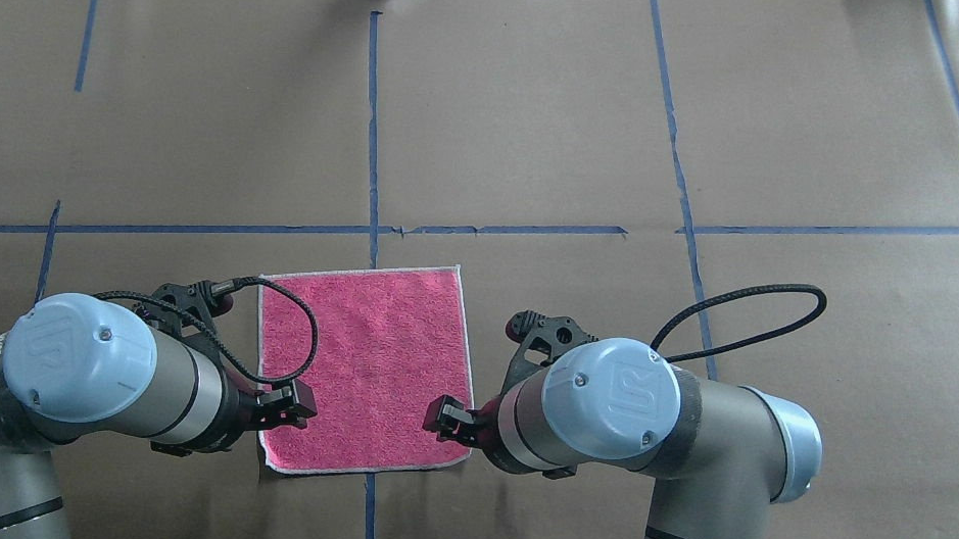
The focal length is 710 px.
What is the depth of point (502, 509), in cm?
78.0
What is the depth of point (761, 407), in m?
0.49
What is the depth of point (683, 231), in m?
0.90
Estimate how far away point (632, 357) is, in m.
0.46
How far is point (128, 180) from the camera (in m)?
0.92
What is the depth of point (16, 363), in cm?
42.0
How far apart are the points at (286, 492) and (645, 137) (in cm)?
64.7
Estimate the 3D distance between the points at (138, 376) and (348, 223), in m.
0.50
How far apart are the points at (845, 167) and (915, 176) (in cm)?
9.0
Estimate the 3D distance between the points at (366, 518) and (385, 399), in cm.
13.2
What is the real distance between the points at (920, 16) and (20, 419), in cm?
125.4
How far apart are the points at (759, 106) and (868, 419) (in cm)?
43.3
